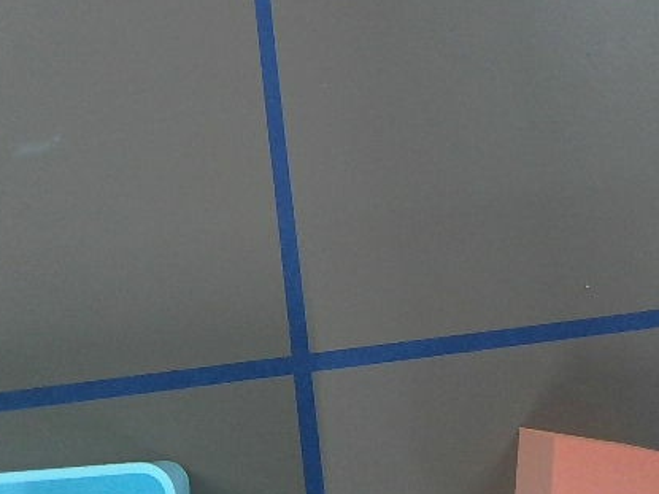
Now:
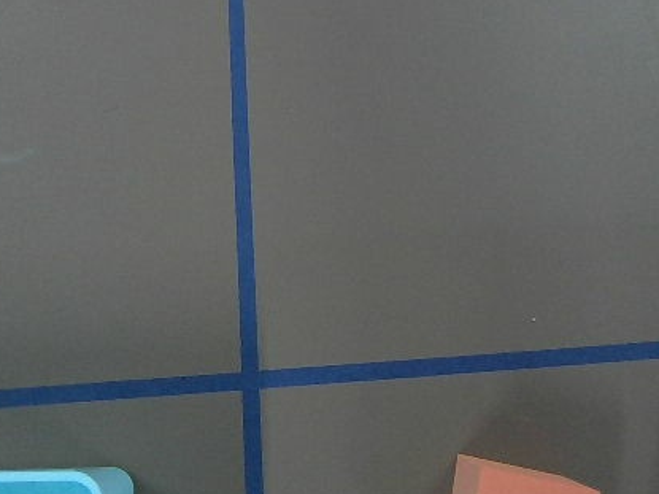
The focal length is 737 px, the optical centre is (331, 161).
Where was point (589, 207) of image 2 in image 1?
[635, 169]
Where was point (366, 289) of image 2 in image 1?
[414, 265]
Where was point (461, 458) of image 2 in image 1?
[523, 431]
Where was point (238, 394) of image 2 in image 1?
[290, 379]
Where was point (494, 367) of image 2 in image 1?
[550, 337]
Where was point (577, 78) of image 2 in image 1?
[613, 40]
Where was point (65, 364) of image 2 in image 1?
[108, 358]
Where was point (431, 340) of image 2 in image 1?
[484, 313]
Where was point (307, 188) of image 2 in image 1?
[346, 164]
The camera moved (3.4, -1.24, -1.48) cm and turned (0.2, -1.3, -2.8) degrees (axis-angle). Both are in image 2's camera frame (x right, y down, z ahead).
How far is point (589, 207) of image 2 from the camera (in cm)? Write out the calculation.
Match in image 1: (635, 169)
Lens distortion: small
Corrected for the turn = (635, 169) rotated by (-0.2, 1.3, 2.8) degrees = (654, 187)
Shift in x = 654 - 589 = 65 px
Pixels from centre = 654 - 331 = 323 px
Depth = (focal length × move right - pixels from centre × move ahead) / shift = (737 × 3.4 - 323 × (-1.48)) / 65 = (2505.8 - (-478.04)) / 65 = 2983.84 / 65 = 45.9 cm
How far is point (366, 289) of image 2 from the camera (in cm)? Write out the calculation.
Match in image 1: (414, 265)
Lens distortion: small
Corrected for the turn = (414, 265) rotated by (-0.2, 1.3, 2.8) degrees = (426, 272)
Shift in x = 426 - 366 = 60 px
Pixels from centre = 426 - 331 = 95 px
Depth = (focal length × move right - pixels from centre × move ahead) / shift = (737 × 3.4 - 95 × (-1.48)) / 60 = (2505.8 - (-140.6)) / 60 = 2646.4 / 60 = 44.1 cm
